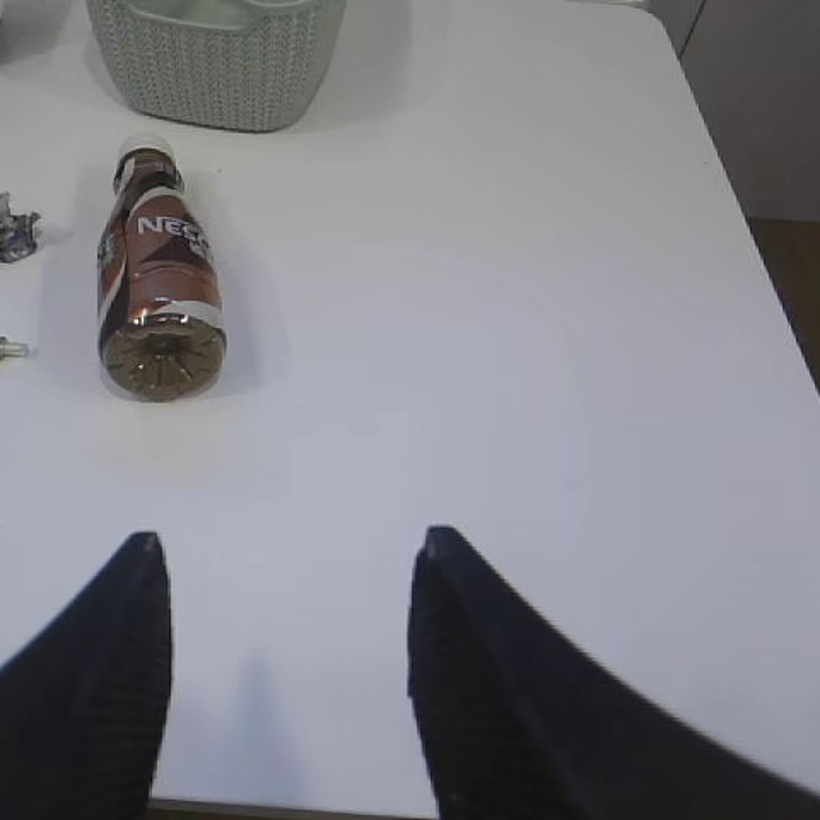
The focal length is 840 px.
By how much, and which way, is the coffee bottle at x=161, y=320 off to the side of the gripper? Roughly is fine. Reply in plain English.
Taken left-right from the claw, the coffee bottle at x=161, y=320 is located 5 centimetres to the left.

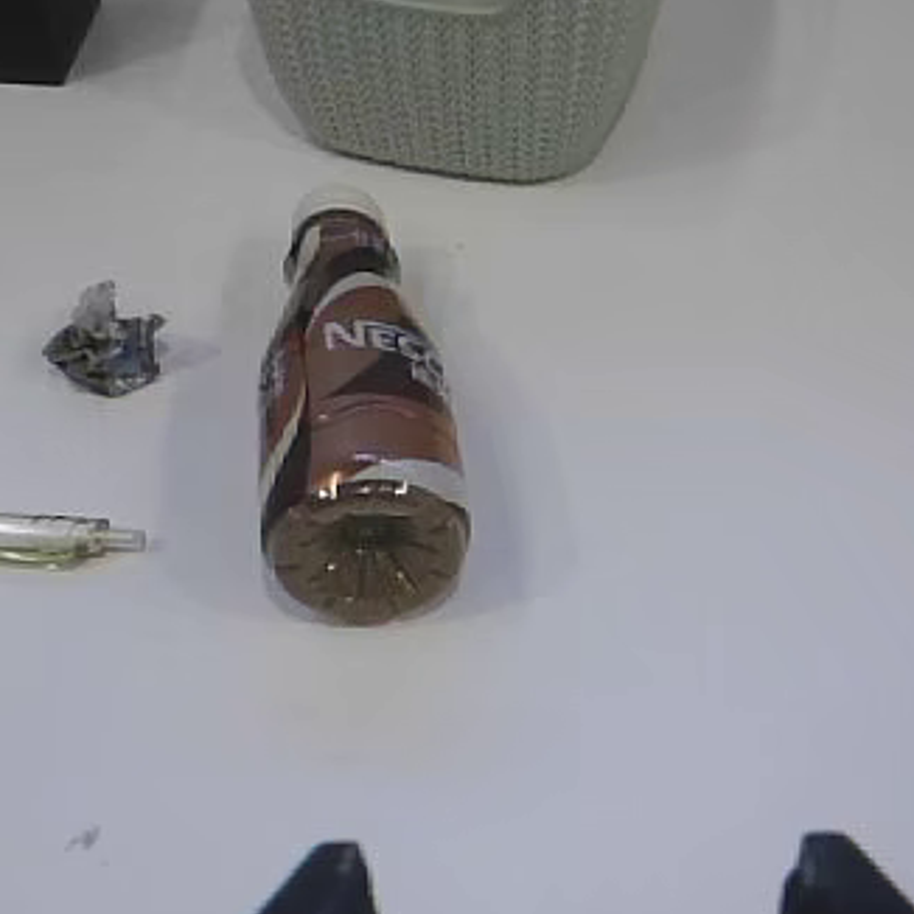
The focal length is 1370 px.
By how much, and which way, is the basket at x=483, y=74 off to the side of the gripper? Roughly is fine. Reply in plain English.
Taken left-right from the claw, the basket at x=483, y=74 is located 2 centimetres to the left.

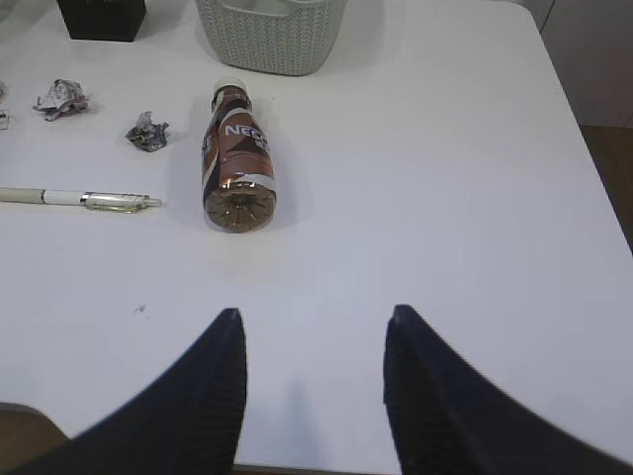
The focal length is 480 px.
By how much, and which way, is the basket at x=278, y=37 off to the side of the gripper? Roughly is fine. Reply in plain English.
Taken left-right from the claw, the basket at x=278, y=37 is located 3 centimetres to the left.

